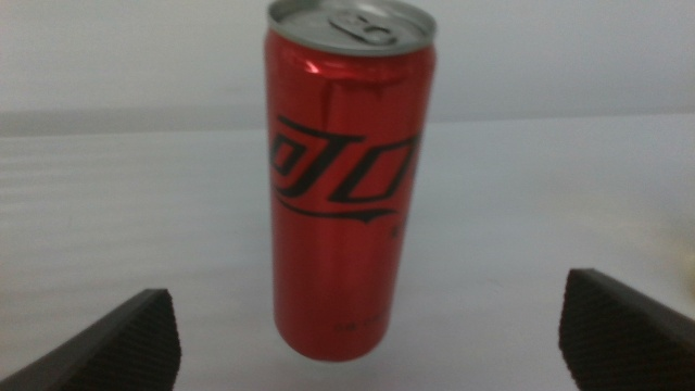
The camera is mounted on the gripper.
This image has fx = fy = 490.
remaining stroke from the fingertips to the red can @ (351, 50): 4.6 cm
